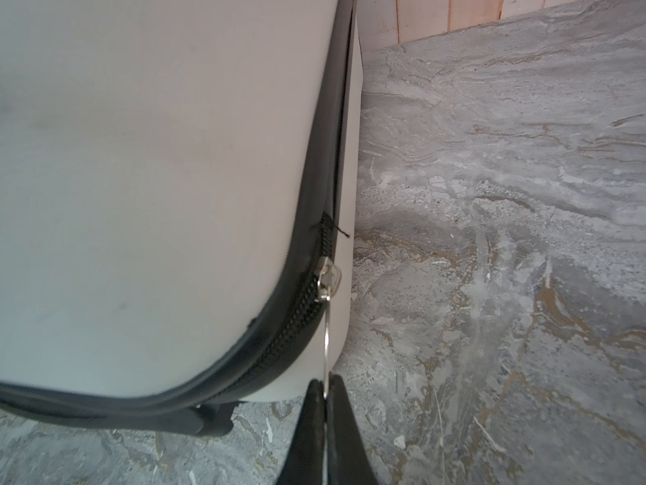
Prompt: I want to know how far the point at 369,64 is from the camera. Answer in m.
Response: 0.388

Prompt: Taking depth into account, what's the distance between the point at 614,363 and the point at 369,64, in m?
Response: 0.396

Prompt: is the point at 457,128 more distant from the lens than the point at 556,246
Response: yep

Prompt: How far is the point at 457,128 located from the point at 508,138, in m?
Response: 0.046

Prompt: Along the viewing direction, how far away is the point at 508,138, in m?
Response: 0.242

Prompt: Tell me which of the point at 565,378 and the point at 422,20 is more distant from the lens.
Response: point at 422,20

